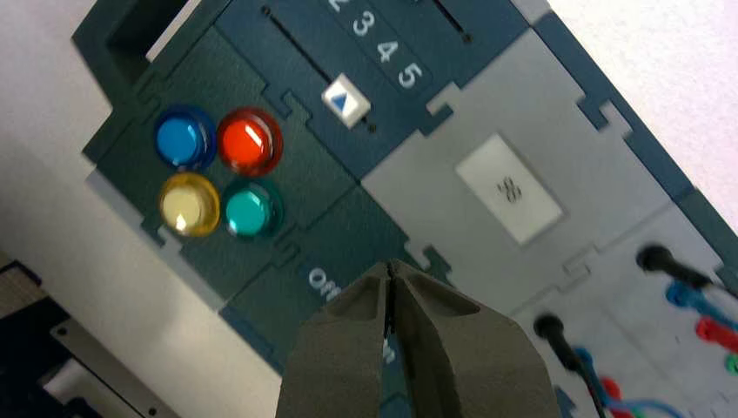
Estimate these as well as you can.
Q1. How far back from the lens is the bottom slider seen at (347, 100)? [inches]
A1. ~6.2 inches

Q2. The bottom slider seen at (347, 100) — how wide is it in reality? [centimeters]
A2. ~1.9 centimeters

